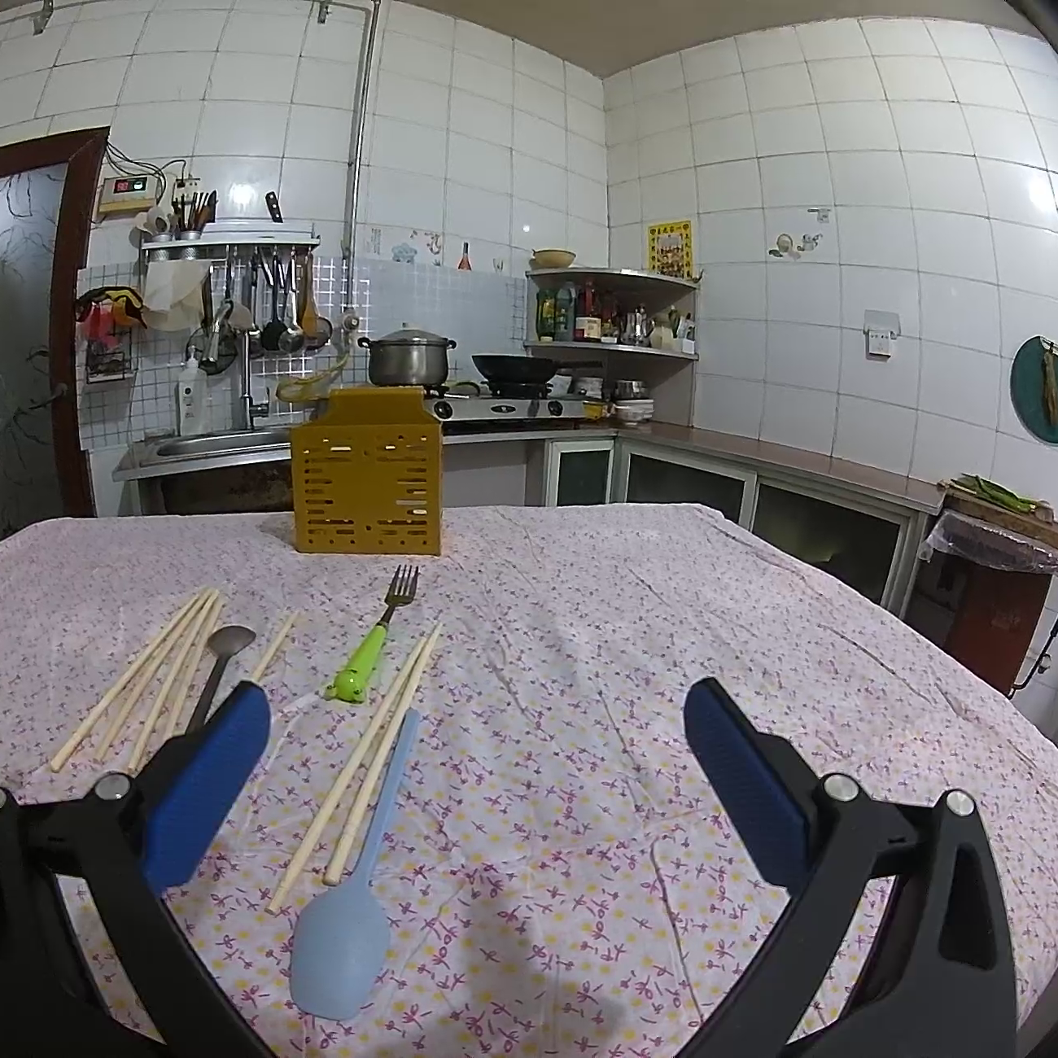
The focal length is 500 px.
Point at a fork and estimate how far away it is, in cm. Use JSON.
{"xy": [352, 681], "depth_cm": 27.4}
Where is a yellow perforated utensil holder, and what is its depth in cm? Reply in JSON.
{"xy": [366, 465], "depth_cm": 47.9}
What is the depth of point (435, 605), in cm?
39.5
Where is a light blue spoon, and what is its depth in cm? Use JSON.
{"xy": [343, 934], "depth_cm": 13.0}
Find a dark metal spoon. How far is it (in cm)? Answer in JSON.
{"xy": [226, 640], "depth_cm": 31.8}
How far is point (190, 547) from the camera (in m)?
0.49
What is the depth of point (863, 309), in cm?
125.2
